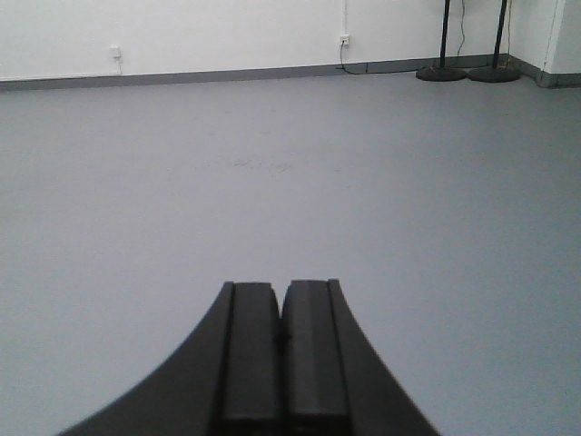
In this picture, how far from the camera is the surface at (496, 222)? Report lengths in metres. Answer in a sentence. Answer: The surface at (496, 222) is at a depth of 1.7 metres.
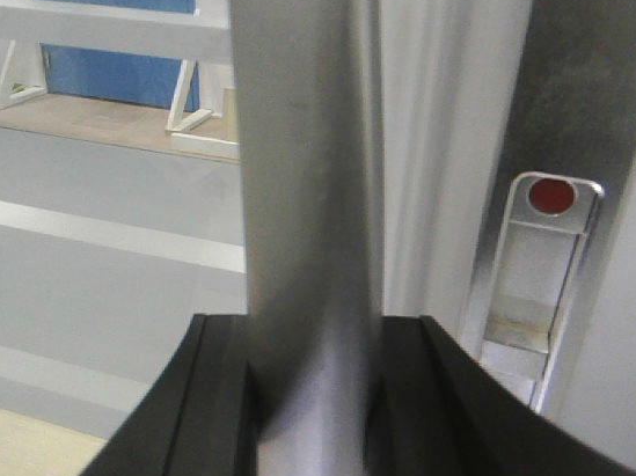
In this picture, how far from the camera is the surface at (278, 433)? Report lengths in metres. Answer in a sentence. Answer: The surface at (278, 433) is at a depth of 0.1 metres.
